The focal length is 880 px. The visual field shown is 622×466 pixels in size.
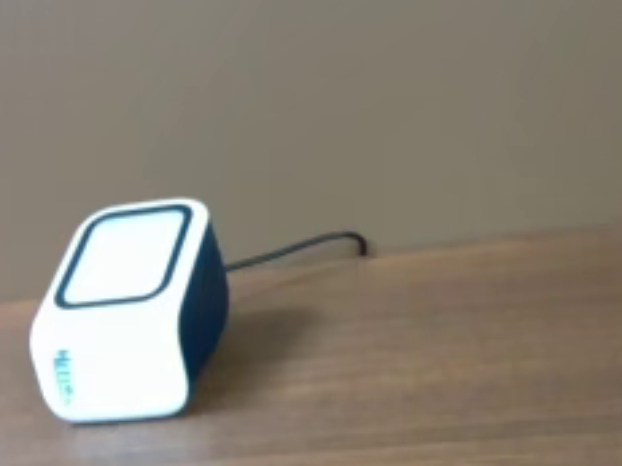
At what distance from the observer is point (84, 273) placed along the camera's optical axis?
535mm

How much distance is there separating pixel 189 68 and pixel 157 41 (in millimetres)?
27

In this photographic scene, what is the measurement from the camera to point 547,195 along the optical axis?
0.603 meters

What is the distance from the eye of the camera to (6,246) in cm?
70.9

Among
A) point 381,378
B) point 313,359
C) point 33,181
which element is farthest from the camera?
point 33,181

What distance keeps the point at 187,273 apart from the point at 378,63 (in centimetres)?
19.6

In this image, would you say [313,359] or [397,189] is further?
[397,189]

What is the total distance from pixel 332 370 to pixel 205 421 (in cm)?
7.7

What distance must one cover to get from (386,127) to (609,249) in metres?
0.174

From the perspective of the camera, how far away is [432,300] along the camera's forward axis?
22.03 inches

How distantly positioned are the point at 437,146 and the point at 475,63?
0.064 meters

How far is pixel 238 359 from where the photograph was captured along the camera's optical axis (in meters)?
0.547

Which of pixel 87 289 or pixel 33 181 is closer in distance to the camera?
pixel 87 289

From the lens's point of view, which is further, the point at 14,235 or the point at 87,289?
the point at 14,235

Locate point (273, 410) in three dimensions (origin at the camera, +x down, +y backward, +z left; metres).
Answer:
(0.098, -0.484, 0.019)

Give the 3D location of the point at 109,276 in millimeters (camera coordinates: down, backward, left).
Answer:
(26, -526, 114)

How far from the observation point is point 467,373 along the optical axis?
47.1 cm

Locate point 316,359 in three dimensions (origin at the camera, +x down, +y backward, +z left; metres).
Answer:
(0.076, -0.524, -0.005)

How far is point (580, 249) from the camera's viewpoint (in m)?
0.576

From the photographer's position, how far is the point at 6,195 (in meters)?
0.690

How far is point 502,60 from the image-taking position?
1.882 ft

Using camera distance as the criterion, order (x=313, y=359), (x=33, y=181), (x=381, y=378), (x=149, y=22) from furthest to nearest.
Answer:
1. (x=33, y=181)
2. (x=149, y=22)
3. (x=313, y=359)
4. (x=381, y=378)

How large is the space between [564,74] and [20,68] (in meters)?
0.376
